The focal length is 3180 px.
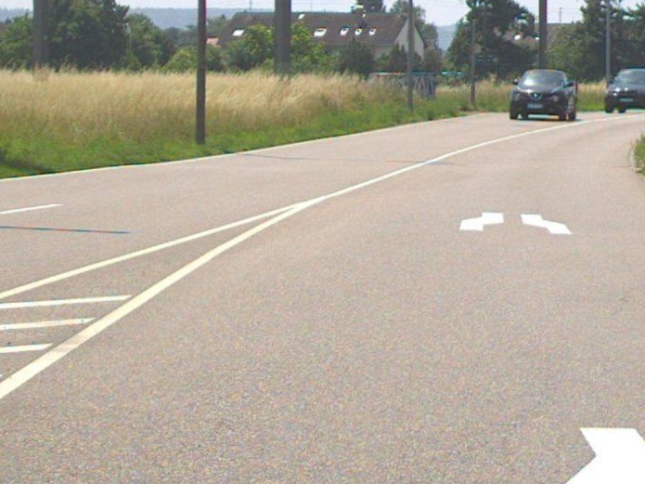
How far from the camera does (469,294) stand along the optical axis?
24.6m

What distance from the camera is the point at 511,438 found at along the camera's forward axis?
1440 cm

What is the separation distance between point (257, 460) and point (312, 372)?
13.6ft

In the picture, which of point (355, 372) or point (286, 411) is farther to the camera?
point (355, 372)

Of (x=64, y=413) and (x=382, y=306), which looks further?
(x=382, y=306)

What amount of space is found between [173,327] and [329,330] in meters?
1.02

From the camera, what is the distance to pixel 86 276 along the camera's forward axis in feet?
85.0

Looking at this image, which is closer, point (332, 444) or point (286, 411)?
point (332, 444)

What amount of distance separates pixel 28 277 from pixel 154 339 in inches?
229

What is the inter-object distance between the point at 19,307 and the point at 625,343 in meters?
4.70

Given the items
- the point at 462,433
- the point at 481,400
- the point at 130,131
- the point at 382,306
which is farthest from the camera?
the point at 130,131

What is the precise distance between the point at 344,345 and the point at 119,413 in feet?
14.3

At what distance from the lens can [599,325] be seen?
2154cm

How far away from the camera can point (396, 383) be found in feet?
56.4

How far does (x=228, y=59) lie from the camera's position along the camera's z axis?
6821cm

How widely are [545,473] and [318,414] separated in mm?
2365

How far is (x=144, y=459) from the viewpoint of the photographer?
44.8 feet

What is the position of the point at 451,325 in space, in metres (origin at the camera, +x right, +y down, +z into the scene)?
(0.86, 0.56, 21.39)

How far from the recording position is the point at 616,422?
15.3 meters

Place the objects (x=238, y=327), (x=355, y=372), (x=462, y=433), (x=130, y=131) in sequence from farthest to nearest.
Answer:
1. (x=130, y=131)
2. (x=238, y=327)
3. (x=355, y=372)
4. (x=462, y=433)

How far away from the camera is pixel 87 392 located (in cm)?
1655

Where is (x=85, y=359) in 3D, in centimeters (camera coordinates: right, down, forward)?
(-135, 66, 1836)

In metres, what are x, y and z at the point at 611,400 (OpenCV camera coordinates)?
(1.49, 0.81, 16.42)
